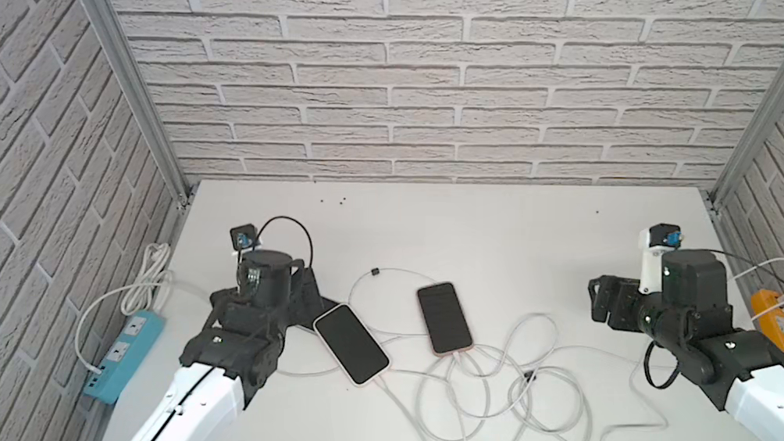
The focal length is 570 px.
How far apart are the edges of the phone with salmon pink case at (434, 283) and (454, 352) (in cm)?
14.5
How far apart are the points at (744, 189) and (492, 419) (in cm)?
74.4
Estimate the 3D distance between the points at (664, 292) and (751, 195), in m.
0.666
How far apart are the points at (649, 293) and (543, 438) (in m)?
0.307
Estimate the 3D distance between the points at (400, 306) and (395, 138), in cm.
35.1
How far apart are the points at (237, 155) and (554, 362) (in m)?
0.763
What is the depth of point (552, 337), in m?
0.965
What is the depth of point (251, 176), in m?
1.241
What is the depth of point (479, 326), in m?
1.004
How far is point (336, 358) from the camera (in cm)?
95.6
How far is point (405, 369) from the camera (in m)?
0.965
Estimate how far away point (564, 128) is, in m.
1.134
